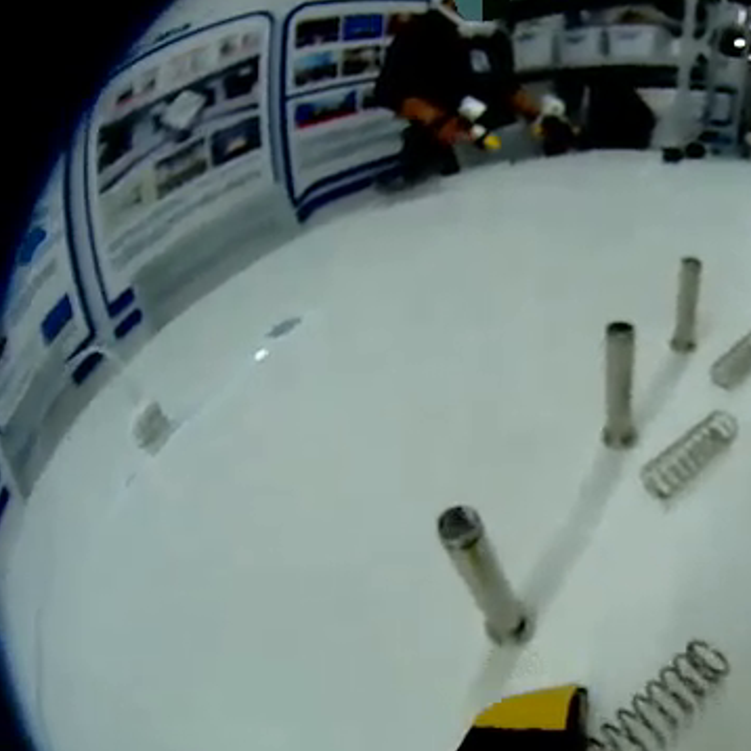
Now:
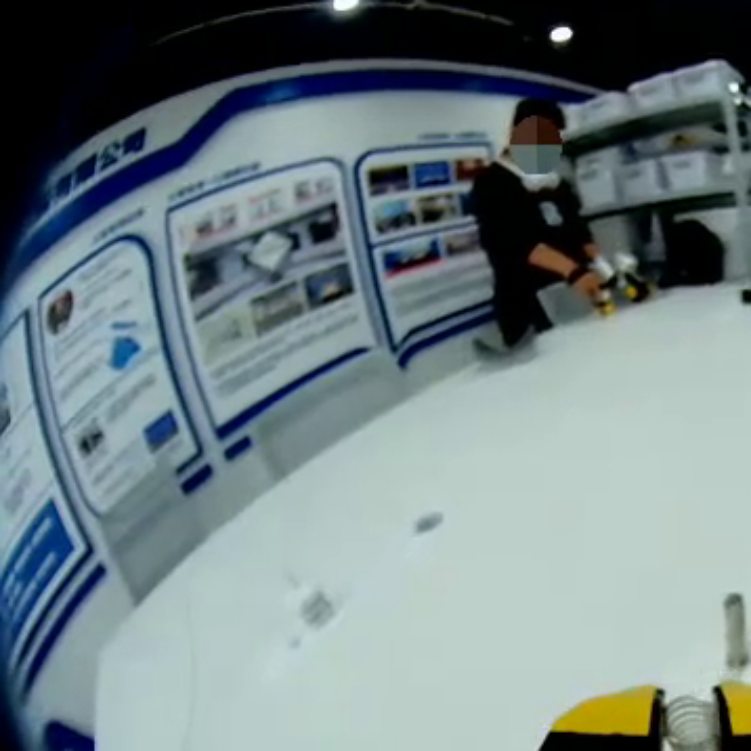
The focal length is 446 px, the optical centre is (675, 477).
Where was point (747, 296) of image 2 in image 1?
[670, 155]
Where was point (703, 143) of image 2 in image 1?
[656, 21]
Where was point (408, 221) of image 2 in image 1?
[328, 73]
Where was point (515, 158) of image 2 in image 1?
[454, 5]
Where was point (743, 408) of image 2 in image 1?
[650, 226]
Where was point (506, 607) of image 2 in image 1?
[344, 391]
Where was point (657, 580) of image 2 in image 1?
[526, 354]
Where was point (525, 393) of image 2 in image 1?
[416, 216]
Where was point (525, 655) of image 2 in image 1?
[353, 439]
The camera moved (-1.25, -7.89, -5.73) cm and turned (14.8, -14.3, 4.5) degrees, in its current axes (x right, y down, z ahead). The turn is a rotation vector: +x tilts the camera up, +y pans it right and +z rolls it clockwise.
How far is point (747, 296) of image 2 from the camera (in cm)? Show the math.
Match in image 1: (670, 155)
Lens distortion: too large to triangulate
Depth ≈ 126.0 cm
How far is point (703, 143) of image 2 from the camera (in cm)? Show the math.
Match in image 1: (656, 21)
Lens distortion: too large to triangulate
Depth ≈ 298.1 cm
